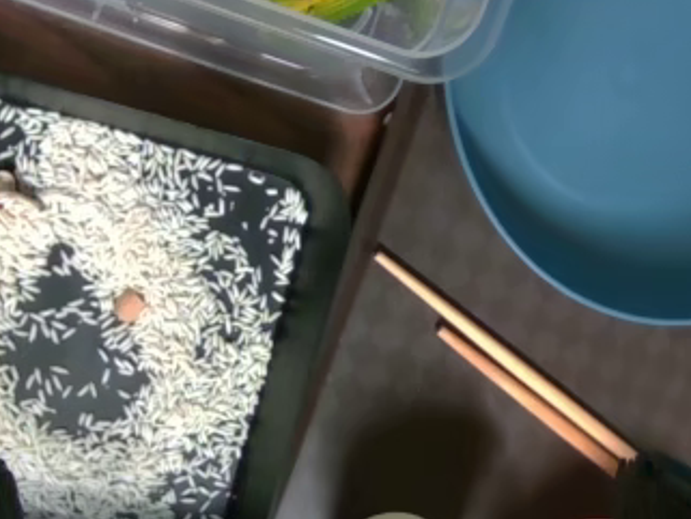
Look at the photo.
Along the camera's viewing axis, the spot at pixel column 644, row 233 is 0.318 meters out.
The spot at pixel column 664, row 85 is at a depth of 0.314 meters.
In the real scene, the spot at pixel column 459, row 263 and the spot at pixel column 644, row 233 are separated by 0.086 meters, point to point.
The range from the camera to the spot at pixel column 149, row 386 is 0.285 meters.
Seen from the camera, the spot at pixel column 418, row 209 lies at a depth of 0.299 meters.
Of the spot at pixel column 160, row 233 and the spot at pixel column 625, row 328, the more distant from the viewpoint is the spot at pixel column 625, row 328.
